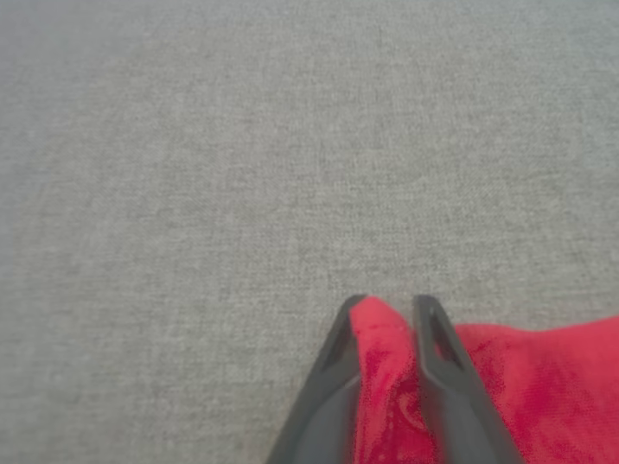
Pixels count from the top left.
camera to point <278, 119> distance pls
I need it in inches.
5.8
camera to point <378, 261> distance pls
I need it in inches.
4.2
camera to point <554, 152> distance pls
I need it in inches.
4.7
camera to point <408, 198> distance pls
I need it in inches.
4.7
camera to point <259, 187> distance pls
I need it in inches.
5.1
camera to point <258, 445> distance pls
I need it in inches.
3.4
